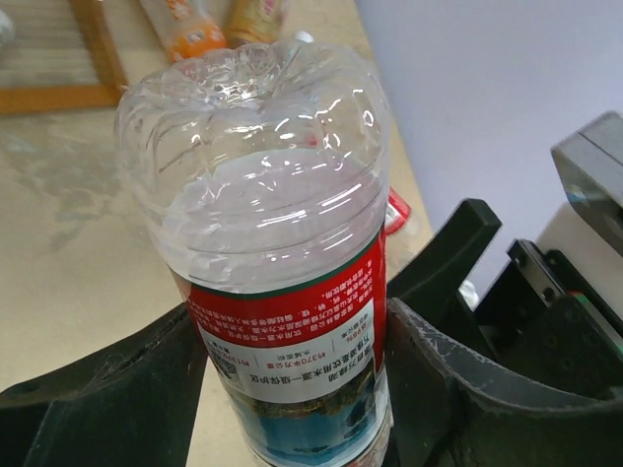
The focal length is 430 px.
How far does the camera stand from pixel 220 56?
111mm

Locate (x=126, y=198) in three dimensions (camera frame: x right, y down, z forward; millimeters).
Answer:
(-185, -35, 425)

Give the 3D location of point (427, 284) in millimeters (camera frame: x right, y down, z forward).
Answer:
(54, 24, 197)

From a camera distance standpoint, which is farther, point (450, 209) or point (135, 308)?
point (450, 209)

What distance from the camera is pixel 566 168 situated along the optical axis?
147 millimetres

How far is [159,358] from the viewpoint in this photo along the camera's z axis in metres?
0.095

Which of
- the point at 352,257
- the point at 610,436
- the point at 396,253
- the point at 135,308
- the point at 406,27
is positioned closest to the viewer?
the point at 610,436

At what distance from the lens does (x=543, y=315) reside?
165mm

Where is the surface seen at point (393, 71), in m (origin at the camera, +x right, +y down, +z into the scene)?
(0.149, -0.294, 0.768)

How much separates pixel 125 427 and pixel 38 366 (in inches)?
13.46

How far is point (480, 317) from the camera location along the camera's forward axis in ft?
0.694

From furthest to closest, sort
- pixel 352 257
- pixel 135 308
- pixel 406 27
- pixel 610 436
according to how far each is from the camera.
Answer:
pixel 406 27
pixel 135 308
pixel 352 257
pixel 610 436

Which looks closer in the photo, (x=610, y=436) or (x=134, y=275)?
(x=610, y=436)

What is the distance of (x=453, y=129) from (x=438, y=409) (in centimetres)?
71.0

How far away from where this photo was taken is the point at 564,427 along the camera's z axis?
0.043 m

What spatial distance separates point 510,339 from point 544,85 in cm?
54.6

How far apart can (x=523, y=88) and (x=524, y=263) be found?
21.50 inches

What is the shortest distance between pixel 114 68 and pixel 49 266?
0.636ft

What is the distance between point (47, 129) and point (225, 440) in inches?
13.82

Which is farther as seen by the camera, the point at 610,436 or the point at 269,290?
the point at 269,290

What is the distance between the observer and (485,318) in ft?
0.689

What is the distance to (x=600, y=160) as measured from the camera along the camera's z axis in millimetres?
134

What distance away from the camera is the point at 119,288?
405 mm
